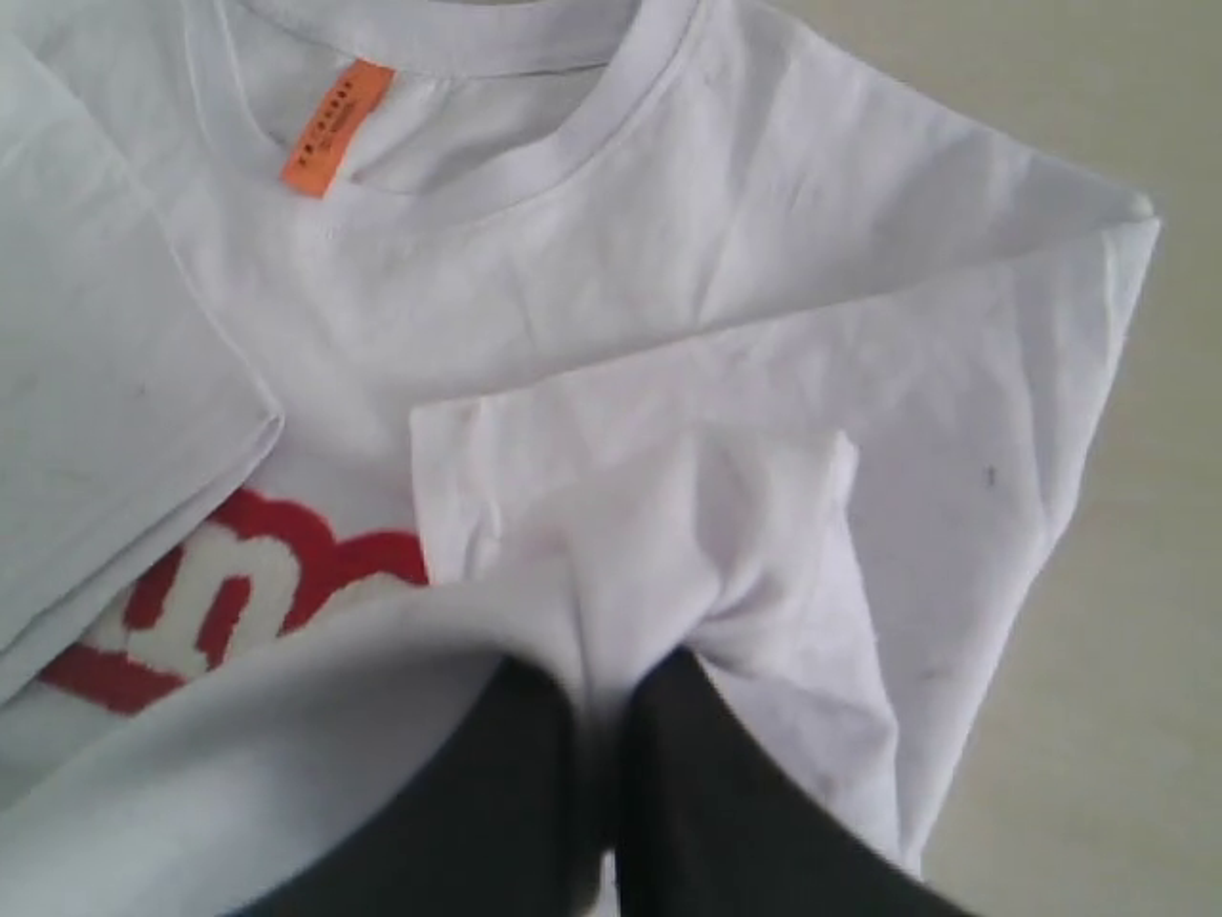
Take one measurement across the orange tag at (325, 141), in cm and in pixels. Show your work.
Real span ≈ 4.9 cm
Edges: (296, 190), (372, 64)
Span in the image = √((372 − 296)² + (190 − 64)²) = 147 px
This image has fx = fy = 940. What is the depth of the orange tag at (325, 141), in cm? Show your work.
Depth = focal length × real span / span in the image = 940 × 4.9 / 147 = 31.3 cm
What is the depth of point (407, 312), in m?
0.278
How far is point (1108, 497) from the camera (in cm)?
23.7
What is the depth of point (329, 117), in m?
0.300
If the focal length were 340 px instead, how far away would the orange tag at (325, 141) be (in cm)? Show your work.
Depth = focal length × real span / span in the image = 340 × 4.9 / 147 = 11.3 cm
